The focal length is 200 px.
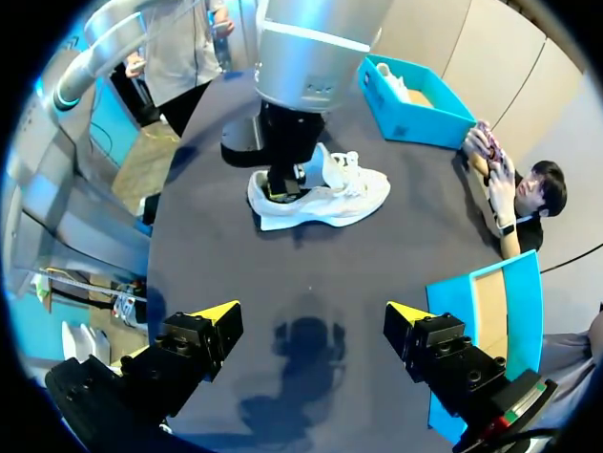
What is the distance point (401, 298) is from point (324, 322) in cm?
16.0

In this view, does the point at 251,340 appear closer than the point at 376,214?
Yes

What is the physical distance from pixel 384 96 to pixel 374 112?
0.307 ft

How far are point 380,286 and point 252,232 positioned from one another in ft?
0.92

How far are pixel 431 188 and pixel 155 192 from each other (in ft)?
6.19

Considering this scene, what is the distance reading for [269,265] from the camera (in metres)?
0.39

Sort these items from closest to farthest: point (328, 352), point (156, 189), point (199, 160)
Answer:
1. point (328, 352)
2. point (199, 160)
3. point (156, 189)

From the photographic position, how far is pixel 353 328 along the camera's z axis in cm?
33.4

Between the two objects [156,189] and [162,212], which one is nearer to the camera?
[162,212]

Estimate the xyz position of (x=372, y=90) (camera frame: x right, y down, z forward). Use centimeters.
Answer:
(22.3, -44.8, 51.7)

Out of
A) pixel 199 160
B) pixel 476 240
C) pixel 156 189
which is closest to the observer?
pixel 476 240

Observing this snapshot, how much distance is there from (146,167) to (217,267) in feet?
6.36

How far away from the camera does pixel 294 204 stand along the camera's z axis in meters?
0.34

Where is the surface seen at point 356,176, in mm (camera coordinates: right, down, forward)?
(101, -94, 357)

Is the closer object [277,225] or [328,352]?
[328,352]

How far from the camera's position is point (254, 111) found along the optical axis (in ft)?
1.88

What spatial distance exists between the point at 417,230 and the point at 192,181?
1.883ft

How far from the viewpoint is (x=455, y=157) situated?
489mm

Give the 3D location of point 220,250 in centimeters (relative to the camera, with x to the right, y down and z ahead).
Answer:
(-17.1, 5.0, 40.0)

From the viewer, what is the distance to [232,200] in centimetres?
44.4

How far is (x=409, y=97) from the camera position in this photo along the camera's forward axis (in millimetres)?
598

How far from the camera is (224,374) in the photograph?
30.2cm

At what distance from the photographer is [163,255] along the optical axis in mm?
399
